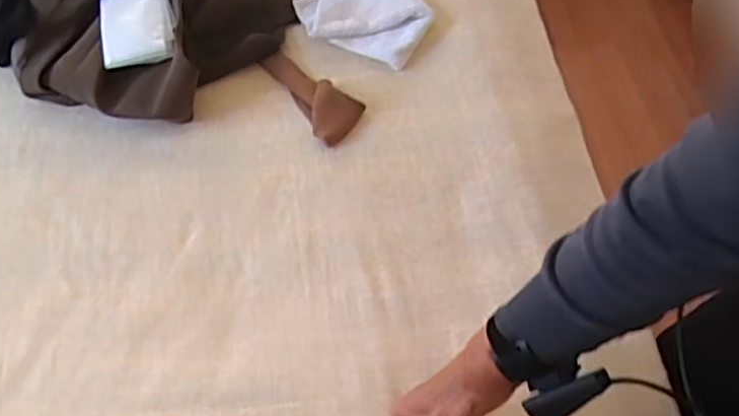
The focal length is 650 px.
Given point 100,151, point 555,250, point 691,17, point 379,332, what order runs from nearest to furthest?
point 555,250
point 379,332
point 100,151
point 691,17

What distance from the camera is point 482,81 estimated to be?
34.10 inches

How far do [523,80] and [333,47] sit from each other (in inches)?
10.52

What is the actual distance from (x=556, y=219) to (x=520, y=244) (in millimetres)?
54

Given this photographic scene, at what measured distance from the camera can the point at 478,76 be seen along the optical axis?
870 mm

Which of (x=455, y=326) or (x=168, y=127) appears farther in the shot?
(x=168, y=127)

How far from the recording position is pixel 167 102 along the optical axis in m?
0.852

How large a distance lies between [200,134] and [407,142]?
10.74 inches

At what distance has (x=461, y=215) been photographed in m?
0.777

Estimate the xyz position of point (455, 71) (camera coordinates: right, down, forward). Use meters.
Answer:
(0.116, -0.185, 0.883)

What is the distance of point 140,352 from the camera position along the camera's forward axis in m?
0.709

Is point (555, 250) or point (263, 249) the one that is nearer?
point (555, 250)

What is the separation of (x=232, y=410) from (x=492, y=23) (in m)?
0.638

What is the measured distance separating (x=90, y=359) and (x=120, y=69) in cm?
37.1

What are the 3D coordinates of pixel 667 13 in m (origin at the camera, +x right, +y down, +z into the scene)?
(0.772, -0.505, 1.718)

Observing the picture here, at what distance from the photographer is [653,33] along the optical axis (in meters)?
1.708

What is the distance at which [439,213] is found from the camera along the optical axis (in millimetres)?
783

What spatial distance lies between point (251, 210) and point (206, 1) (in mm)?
308

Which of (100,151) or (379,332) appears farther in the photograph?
(100,151)

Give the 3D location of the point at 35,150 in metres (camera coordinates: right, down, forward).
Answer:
(-0.433, -0.074, 0.817)

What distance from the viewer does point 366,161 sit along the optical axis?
2.676 ft

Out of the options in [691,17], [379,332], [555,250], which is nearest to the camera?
[555,250]

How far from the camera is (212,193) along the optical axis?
79.3 centimetres
